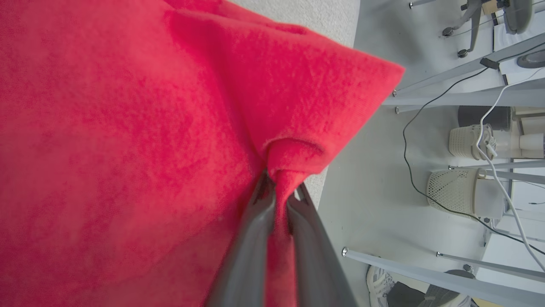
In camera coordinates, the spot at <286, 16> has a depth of 19.2 cm.
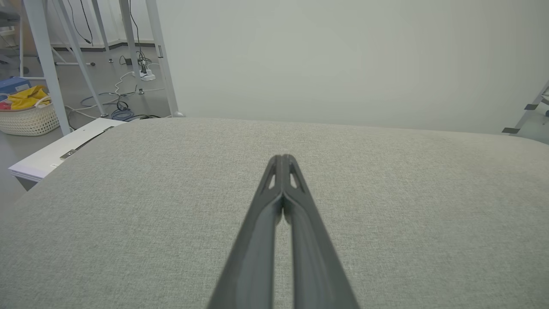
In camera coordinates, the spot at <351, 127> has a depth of 46.3 cm.
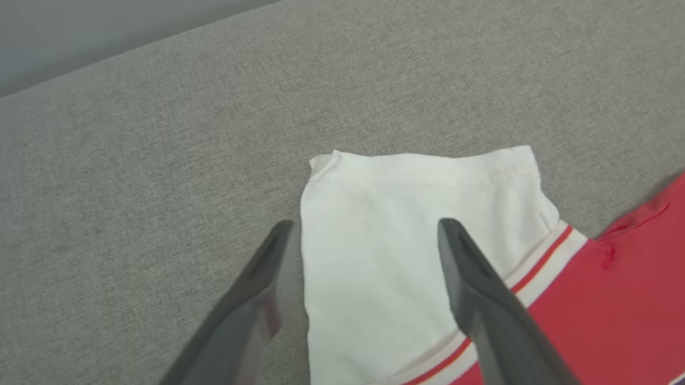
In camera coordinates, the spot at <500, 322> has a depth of 6.9 cm.
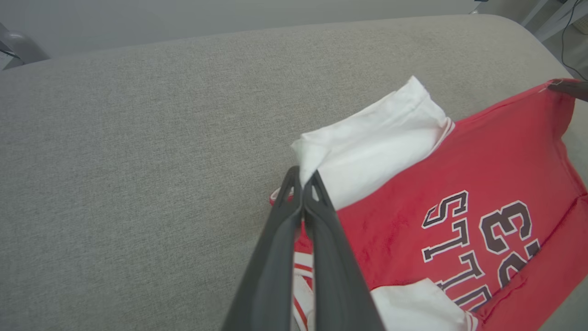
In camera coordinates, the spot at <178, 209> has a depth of 19.4 cm.
